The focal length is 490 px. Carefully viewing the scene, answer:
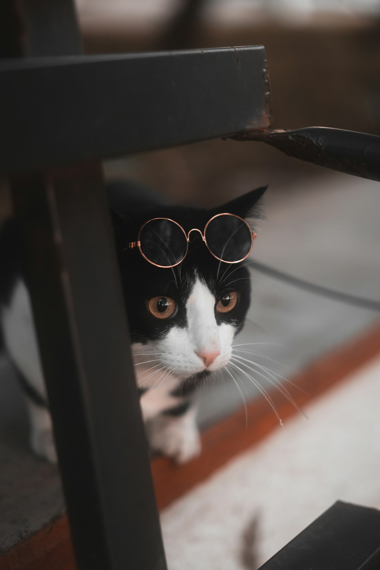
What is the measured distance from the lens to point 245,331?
2.45 ft

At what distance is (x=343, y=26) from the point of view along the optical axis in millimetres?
2908

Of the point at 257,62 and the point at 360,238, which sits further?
the point at 360,238

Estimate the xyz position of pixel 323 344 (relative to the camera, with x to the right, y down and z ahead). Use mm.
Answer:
(317, 142, 1148)

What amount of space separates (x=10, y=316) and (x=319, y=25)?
2.74m

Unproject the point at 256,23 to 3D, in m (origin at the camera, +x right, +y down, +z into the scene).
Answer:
(0.34, -1.36, 2.52)

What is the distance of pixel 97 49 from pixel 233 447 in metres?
1.88

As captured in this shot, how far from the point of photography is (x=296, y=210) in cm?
229

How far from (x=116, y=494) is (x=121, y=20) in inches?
88.8

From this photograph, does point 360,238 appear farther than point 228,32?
No

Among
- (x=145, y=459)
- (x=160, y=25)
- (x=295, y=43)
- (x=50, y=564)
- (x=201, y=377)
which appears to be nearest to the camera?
(x=145, y=459)

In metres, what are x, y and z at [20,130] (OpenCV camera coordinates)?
(-0.09, -0.08, 0.25)

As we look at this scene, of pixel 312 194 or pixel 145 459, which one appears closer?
pixel 145 459

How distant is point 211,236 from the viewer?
0.40 m

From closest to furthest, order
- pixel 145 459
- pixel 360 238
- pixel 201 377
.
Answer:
pixel 145 459
pixel 201 377
pixel 360 238

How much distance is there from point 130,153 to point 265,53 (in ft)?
0.50

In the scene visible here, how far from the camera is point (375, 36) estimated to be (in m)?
3.06

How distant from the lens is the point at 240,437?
882 millimetres

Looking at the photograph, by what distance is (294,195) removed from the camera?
2539mm

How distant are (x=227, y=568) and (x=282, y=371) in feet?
1.46

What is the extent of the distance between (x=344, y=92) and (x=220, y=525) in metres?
3.03

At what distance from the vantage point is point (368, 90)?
3217mm

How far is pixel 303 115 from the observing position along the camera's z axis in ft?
9.59
